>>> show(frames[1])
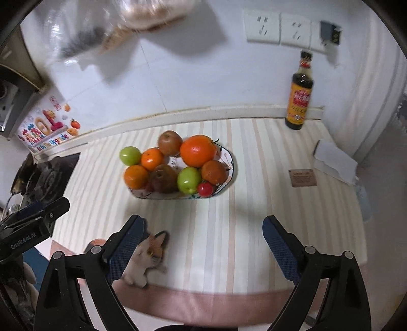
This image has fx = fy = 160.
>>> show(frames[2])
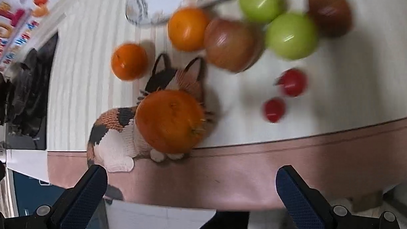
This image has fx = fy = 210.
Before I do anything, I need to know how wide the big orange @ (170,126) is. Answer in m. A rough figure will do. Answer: Around 0.09 metres, I'd say.
